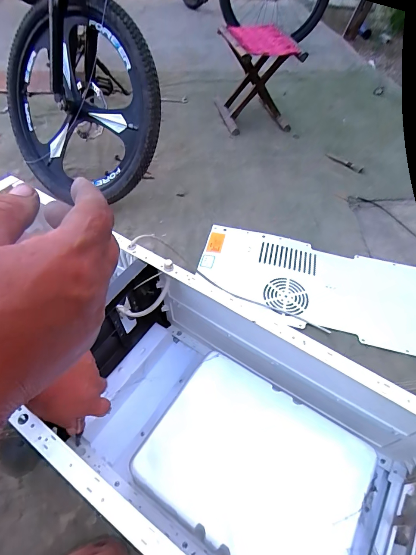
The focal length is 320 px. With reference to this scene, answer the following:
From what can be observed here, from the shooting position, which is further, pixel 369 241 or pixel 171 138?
pixel 171 138

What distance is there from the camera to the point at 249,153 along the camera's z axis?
1158 millimetres

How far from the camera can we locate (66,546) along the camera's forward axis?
0.502 m

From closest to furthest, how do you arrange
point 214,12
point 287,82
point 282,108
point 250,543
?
1. point 250,543
2. point 282,108
3. point 287,82
4. point 214,12

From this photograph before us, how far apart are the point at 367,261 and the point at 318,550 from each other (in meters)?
0.707

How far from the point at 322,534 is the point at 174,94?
61.64 inches

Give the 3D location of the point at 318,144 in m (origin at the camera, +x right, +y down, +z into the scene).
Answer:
(0.409, -0.492, 1.172)

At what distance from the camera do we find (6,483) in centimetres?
55.7

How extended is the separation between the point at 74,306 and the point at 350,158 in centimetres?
123.3

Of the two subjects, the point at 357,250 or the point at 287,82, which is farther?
the point at 287,82

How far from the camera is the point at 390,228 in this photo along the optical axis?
968 millimetres

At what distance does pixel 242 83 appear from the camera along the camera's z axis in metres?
1.239

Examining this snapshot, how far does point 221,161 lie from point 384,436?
0.977m

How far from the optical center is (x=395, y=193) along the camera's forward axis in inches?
41.24

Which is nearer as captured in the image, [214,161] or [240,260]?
[240,260]

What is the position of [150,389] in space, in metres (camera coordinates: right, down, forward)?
(-0.111, 0.215, 0.609)

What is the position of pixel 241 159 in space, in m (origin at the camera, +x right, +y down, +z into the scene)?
(0.123, -0.428, 1.150)

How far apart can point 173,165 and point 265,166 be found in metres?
0.321

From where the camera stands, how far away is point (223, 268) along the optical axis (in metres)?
0.872

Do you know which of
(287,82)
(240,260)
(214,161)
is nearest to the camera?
(240,260)

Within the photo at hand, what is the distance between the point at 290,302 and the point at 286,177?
0.481 meters

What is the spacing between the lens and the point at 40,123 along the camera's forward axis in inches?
54.94

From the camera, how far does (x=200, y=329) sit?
2.093 ft
